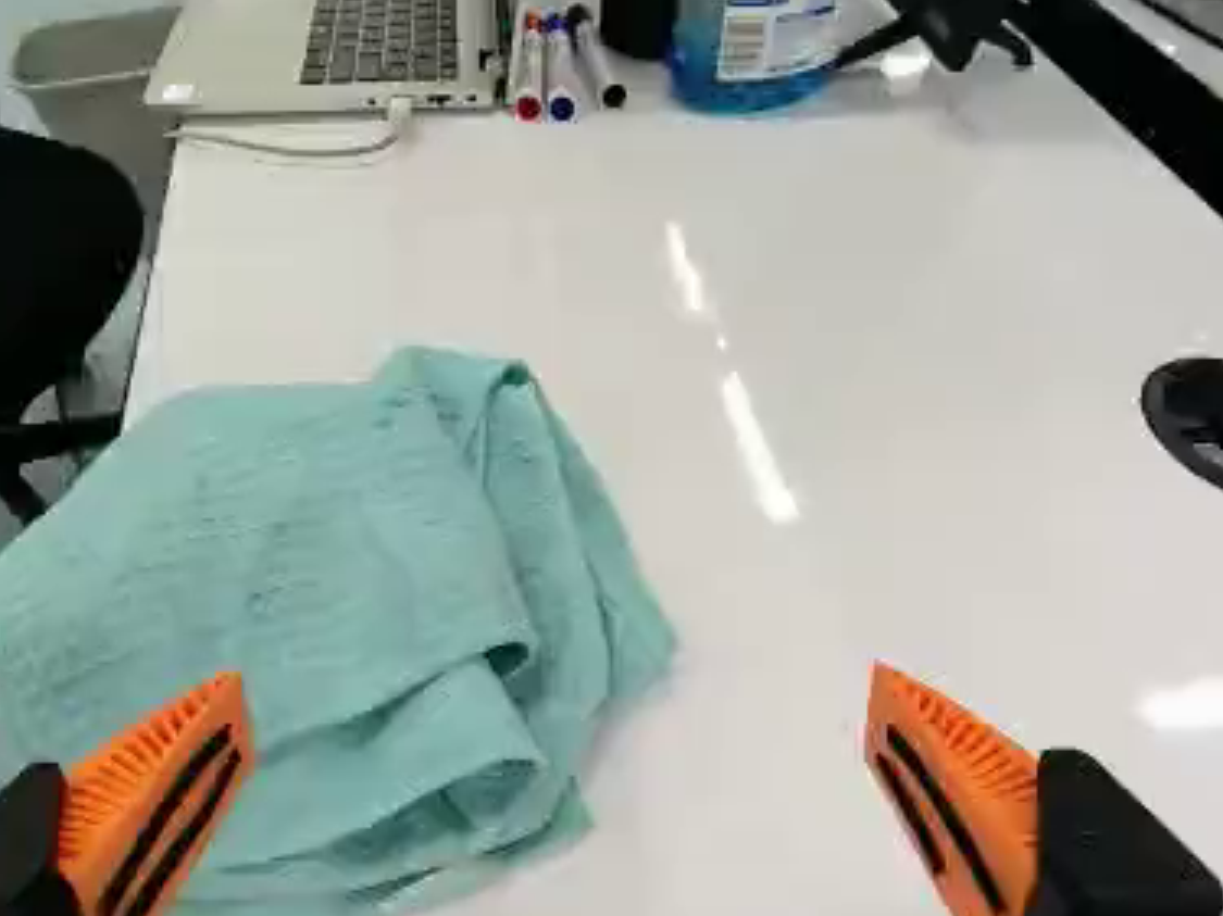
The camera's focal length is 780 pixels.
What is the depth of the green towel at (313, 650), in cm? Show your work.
True size ≈ 19.5 cm
Opposite edges: (193, 393), (430, 902)
Apparent size = √((430 − 193)² + (902 − 393)²) = 561 px
Depth = focal length × true size ÷ apparent size = 780 × 19.5 ÷ 561 = 27.1 cm
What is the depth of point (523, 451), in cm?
31.6
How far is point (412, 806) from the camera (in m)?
0.240
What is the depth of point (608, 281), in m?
0.410
